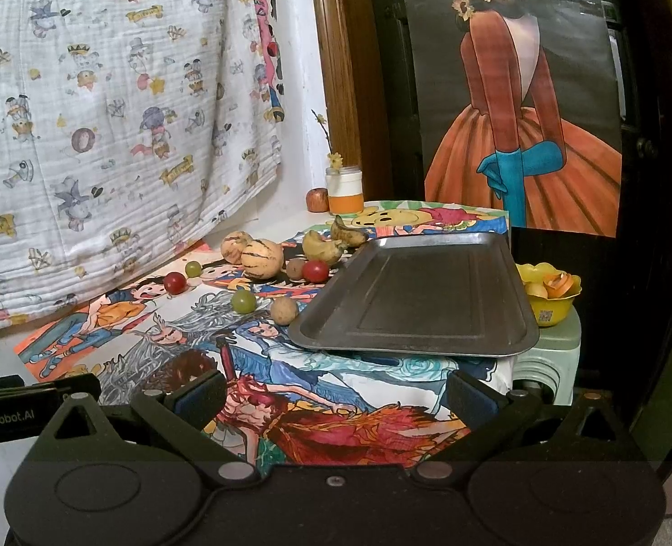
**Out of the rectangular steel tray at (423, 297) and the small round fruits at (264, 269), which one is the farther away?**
The small round fruits.

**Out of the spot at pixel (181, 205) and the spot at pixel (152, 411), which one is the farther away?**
The spot at pixel (181, 205).

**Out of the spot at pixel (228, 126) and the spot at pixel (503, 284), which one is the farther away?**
The spot at pixel (228, 126).

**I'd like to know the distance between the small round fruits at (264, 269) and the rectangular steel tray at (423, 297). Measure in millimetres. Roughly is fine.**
About 194mm.

